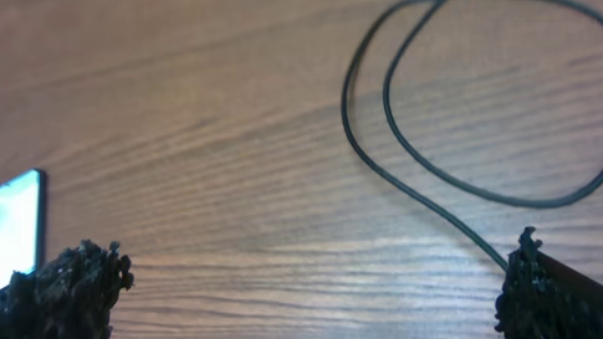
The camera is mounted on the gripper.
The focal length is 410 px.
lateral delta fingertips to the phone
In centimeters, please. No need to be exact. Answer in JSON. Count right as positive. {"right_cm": -29}
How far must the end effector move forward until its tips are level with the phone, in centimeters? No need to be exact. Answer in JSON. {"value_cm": 24}
